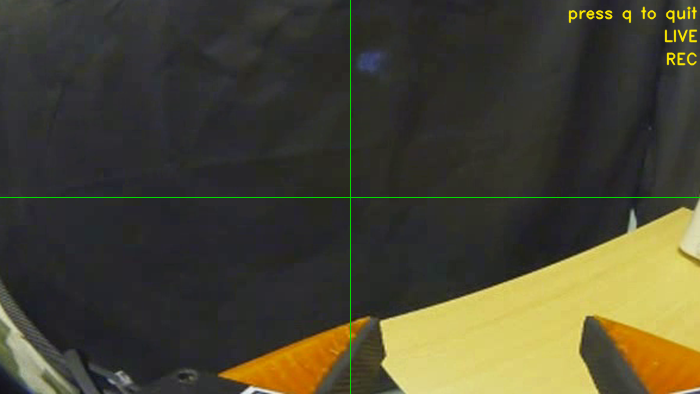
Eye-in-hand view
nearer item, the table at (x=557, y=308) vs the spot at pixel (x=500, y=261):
the table at (x=557, y=308)
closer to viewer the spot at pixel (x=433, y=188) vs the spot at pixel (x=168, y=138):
the spot at pixel (x=168, y=138)
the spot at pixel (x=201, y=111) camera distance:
0.531 metres
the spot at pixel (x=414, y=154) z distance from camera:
0.593 metres
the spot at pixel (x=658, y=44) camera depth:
0.524 metres
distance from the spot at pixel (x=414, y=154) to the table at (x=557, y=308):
0.340 metres
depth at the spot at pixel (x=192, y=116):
0.531 metres
